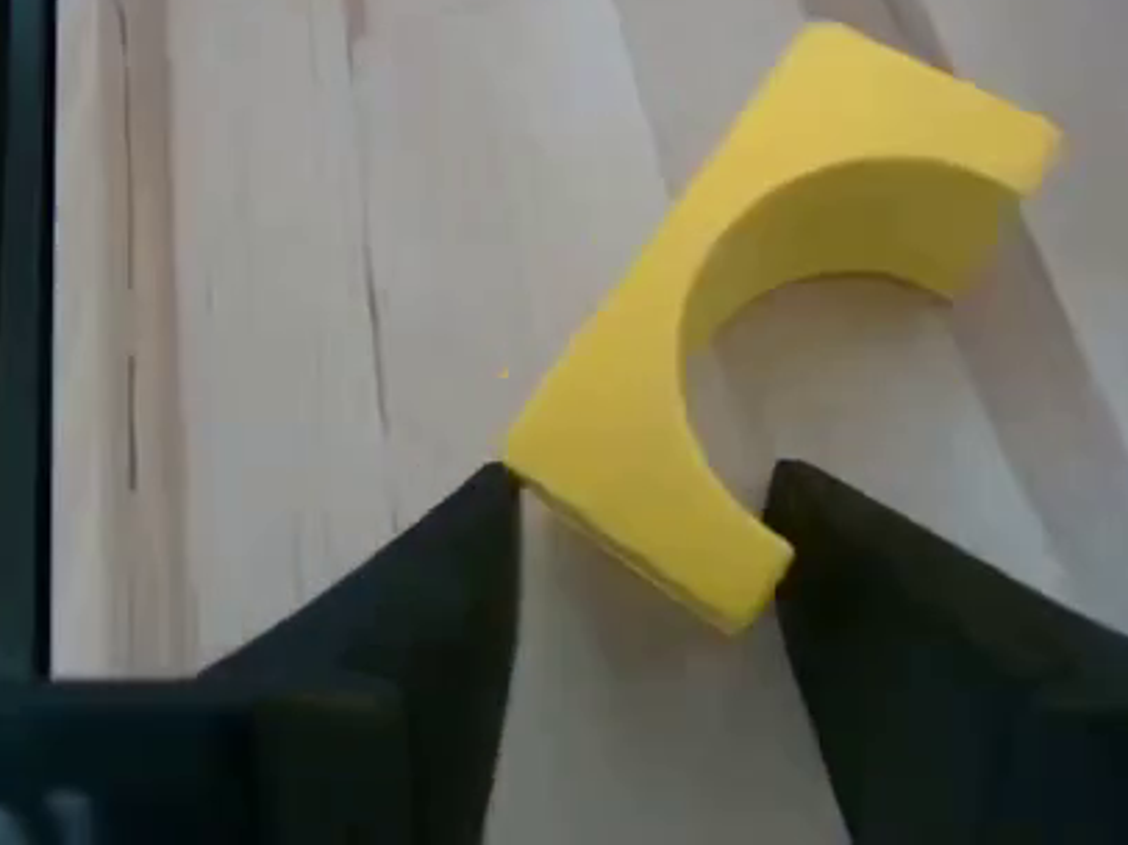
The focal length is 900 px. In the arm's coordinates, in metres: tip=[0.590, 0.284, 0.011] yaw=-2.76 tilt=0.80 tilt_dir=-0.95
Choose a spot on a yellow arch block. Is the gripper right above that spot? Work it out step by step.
Yellow arch block: at (670, 304)
Spot straight below the gripper: (650, 502)
Error right in the picture ~ 0.007 m
Error up in the picture ~ 0.011 m
Picture right, in the arm's axes = (cos(yaw), sin(yaw)) = (cos(-2.76), sin(-2.76)) = (-0.928, -0.372)
Picture up, in the arm's axes = (-sin(yaw), cos(yaw)) = (0.372, -0.928)
Move = error right * picture right + error up * picture up = 0.007 * (-0.928, -0.372) + 0.011 * (0.372, -0.928) = (-0.002, -0.013) m
New position = tip + move = (0.590, 0.284) + (-0.002, -0.013) = (0.588, 0.271) m
Distance to move = sqrt((-0.002)**2 + (-0.013)**2) = 0.013 m
Lined up (within 0.02 m)? 0.013 < 0.02, so yes
